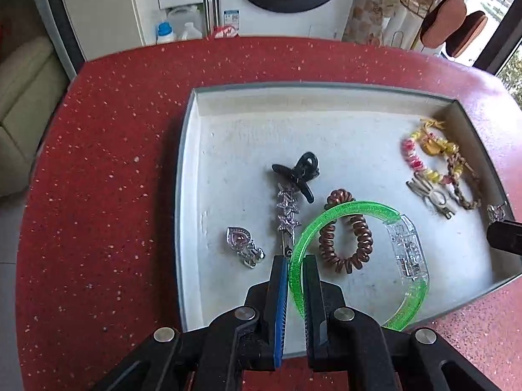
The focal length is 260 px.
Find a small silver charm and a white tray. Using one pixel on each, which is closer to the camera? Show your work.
Small silver charm: pixel (240, 241), depth ≈ 17.7 cm
White tray: pixel (242, 128), depth ≈ 22.7 cm
Comparison: 17.7 < 22.7
Closer: small silver charm
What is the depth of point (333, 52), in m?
0.307
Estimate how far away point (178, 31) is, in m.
0.831
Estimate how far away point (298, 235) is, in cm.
19.0
